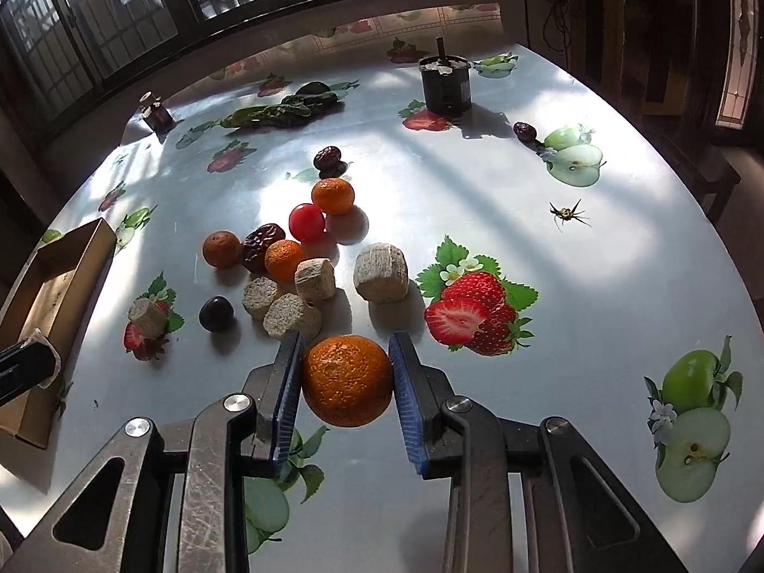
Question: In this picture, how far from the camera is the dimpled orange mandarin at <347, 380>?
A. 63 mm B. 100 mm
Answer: B

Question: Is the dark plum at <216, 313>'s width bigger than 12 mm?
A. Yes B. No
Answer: A

